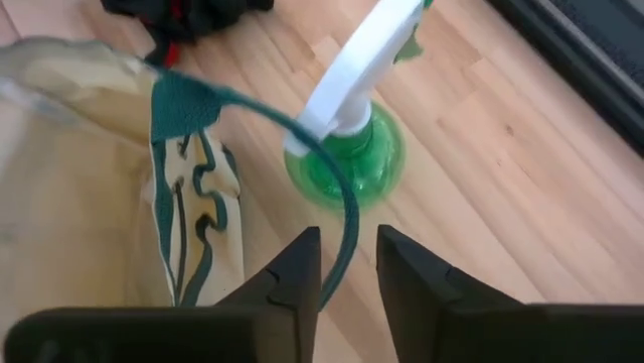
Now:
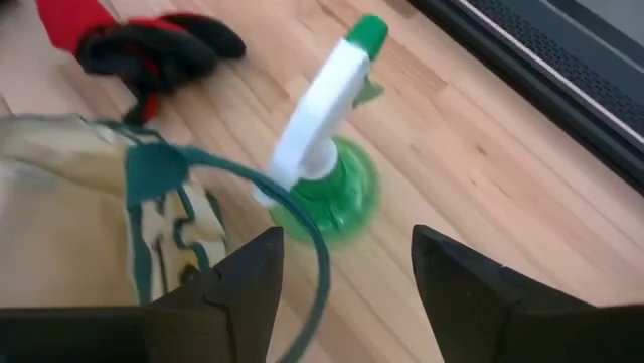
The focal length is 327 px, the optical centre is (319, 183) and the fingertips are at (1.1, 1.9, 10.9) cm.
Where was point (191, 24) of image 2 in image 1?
out of view
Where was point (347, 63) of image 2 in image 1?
[398, 8]
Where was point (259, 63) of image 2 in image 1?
[287, 18]
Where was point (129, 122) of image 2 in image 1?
[151, 63]
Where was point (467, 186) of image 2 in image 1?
[491, 165]
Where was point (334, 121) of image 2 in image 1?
[374, 74]
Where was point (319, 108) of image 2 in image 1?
[360, 58]
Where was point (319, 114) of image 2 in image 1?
[360, 65]
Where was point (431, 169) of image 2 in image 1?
[456, 145]
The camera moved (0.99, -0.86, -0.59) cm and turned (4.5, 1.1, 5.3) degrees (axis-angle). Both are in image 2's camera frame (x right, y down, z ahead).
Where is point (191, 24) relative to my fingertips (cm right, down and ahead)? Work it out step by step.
Same point in image 1: out of view, so can't triangulate
Depth by eye ≈ 28.7 cm
Right of the camera = (x − centre x) × depth ÷ focal length = (191 − 319) × 28.7 ÷ 327 = -11.2 cm
Down from the camera = (y − centre y) × depth ÷ focal length = (24 − 183) × 28.7 ÷ 327 = -14.0 cm
Offset = (right, down, depth) − fingertips = (-11.2, -14.0, 28.7) − (1.1, 1.9, 10.9) = (-12.3, -15.9, 17.8) cm
Would the fingertips close on that exact spot? no
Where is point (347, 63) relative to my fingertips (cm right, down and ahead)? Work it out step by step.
Same point in image 1: (398, 8)
Lens distortion: small
Without the rotation = (398, 8) rotated by (-4.5, -1.1, -5.3) degrees = (374, 34)
Parallax in y = 34 − 63 = -29 px
Pixels from centre = 34 − 183 = -149 px
Depth = (focal length × move down − pixels from centre × move ahead) ÷ parallax = (327 × (-0.86) − (-149) × (-0.59)) ÷ (-29) = (-281.22 − 87.91) ÷ (-29) = -369.13 ÷ (-29) = 12.7 cm
Right of the camera = (x − centre x) × depth ÷ focal length = (347 − 319) × 12.7 ÷ 327 = 1.1 cm
Down from the camera = (y − centre y) × depth ÷ focal length = (63 − 183) × 12.7 ÷ 327 = -4.7 cm
Offset = (right, down, depth) − fingertips = (1.1, -4.7, 12.7) − (1.1, 1.9, 10.9) = (0.0, -6.6, 1.8) cm
Would the fingertips close on that exact spot? no
